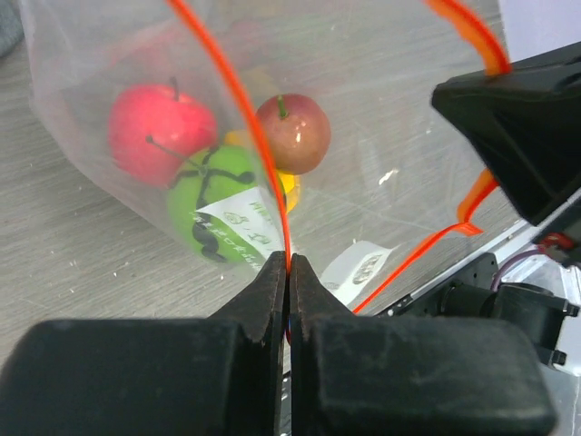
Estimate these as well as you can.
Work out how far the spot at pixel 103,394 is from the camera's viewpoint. 30 mm
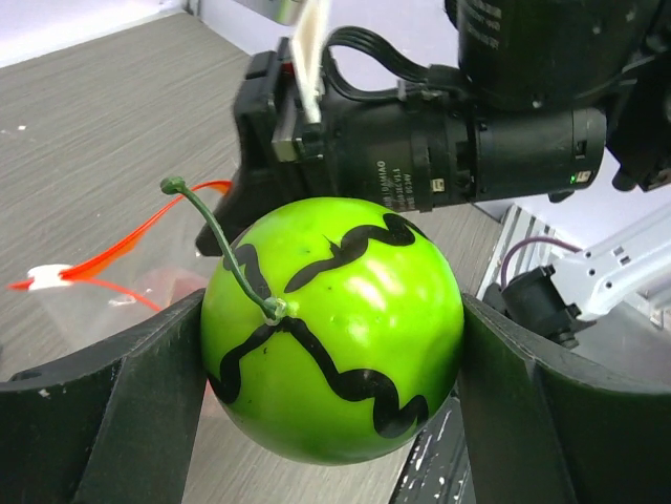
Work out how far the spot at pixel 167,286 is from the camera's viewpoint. 448 mm
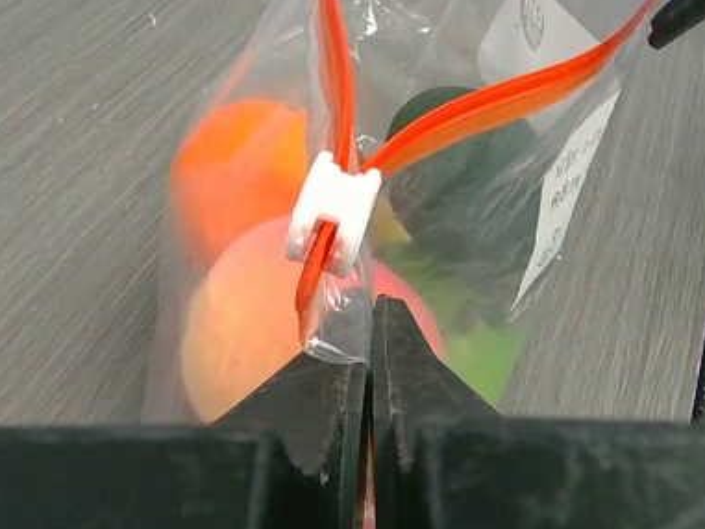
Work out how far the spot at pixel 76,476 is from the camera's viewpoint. 34 mm
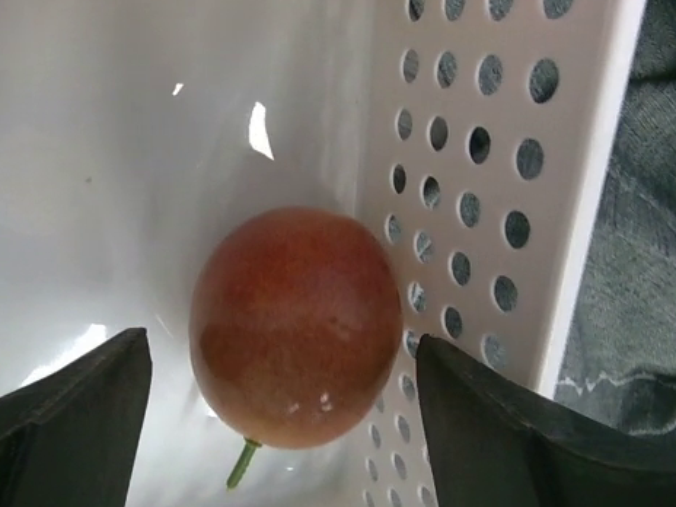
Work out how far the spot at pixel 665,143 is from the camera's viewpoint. 199 mm
